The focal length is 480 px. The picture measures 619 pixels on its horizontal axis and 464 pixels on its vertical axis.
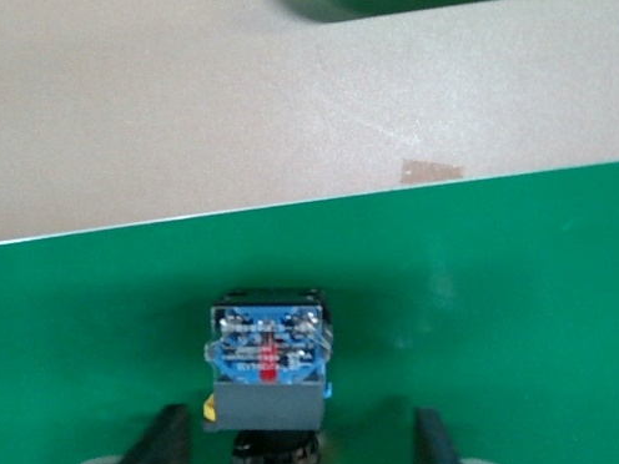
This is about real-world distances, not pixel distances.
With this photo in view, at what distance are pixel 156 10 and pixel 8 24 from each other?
7.3cm

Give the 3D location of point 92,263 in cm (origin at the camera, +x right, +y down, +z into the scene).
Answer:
(-7.5, 1.1, 17.1)

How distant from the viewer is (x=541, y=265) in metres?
0.158

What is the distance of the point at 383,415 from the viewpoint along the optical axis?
16.4 cm

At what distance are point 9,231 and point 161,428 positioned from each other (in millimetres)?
165

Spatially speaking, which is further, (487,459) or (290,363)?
(487,459)

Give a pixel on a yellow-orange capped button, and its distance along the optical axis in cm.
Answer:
[268, 369], 14.2 cm

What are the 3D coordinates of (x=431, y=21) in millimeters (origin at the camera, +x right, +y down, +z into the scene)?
(56, -97, 223)

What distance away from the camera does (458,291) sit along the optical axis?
0.526 ft

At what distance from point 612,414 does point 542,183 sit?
8.4 centimetres

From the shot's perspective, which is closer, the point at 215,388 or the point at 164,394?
the point at 215,388

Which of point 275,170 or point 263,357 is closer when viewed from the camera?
point 263,357

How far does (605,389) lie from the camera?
157mm

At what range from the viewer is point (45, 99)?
24.3 centimetres

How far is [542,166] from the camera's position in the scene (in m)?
0.222

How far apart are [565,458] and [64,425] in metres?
0.180

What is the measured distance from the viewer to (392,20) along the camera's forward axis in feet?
0.738

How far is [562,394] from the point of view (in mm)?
159
